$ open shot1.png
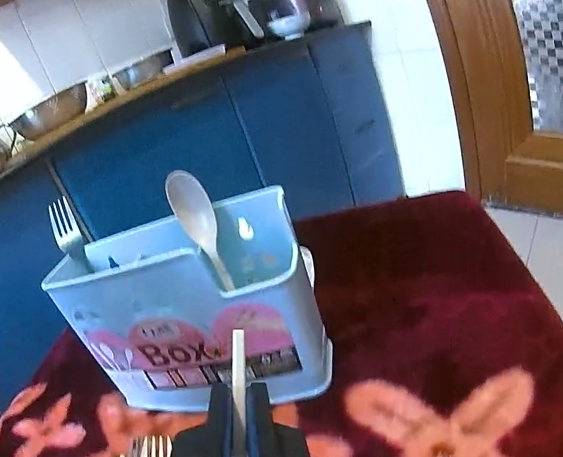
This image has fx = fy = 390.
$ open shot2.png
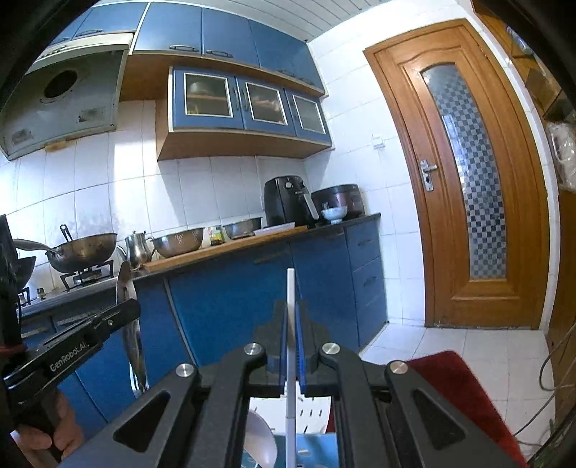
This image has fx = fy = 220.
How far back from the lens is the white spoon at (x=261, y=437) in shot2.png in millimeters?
109
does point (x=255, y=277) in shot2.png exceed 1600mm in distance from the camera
No.
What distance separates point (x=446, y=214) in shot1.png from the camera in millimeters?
444
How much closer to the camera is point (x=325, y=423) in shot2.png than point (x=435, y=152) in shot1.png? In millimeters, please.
1358
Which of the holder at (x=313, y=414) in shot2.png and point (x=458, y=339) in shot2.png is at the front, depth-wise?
holder at (x=313, y=414) in shot2.png
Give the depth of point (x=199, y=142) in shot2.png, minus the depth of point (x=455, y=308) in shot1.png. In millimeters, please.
623
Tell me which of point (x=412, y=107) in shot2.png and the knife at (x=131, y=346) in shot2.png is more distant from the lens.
point (x=412, y=107) in shot2.png
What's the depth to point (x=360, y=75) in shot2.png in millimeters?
1128
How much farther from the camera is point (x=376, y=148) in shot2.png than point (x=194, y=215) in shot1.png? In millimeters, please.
973
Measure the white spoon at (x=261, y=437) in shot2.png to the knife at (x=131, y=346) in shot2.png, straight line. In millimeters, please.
138
